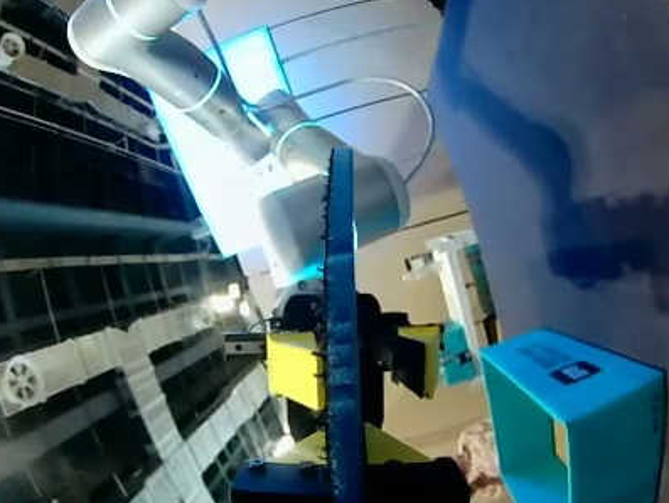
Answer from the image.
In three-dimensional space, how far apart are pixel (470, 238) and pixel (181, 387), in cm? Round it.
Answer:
438 centimeters
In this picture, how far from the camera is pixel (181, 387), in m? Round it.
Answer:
4.41 meters
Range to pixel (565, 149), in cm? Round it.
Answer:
37 centimeters
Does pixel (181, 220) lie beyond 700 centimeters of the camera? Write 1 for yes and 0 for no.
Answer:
0
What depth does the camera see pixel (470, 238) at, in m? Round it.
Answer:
1.68 meters
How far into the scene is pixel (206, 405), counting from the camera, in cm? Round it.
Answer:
468 centimeters
